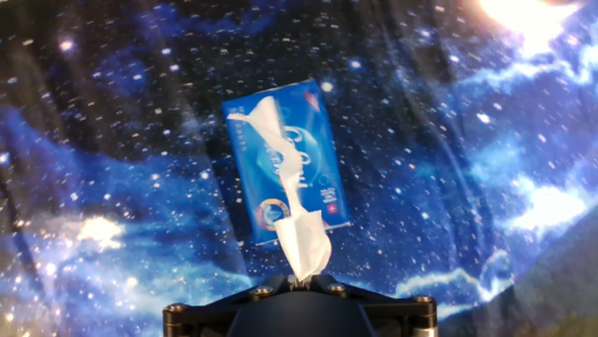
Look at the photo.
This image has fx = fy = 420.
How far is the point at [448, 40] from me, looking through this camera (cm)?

43.9

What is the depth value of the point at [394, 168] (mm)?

444

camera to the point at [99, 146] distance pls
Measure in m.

0.439

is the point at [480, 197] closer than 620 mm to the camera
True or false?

True

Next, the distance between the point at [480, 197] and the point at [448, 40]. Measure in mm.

167

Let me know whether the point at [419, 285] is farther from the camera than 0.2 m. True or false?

True

